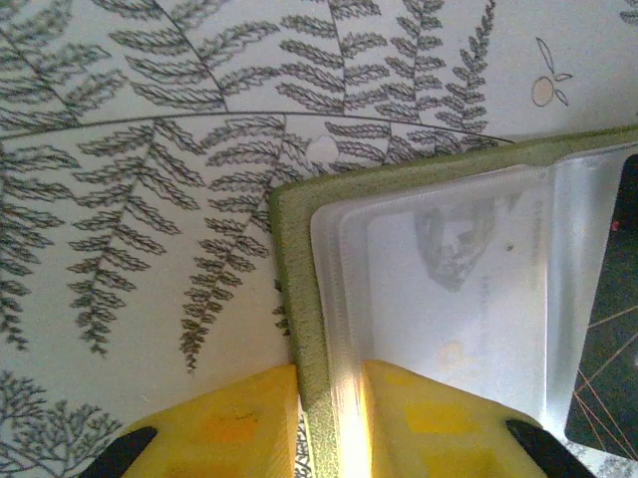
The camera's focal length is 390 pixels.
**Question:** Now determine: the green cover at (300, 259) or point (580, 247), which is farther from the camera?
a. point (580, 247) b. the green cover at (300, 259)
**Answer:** a

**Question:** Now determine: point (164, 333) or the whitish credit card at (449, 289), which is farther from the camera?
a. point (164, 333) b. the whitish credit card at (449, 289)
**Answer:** b

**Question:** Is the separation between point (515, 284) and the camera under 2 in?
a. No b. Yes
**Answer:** a

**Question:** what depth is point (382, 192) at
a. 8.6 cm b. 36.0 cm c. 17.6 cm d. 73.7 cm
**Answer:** a

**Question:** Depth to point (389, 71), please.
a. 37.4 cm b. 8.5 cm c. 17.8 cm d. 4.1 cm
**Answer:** b

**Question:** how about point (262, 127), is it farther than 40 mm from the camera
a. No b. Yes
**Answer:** b

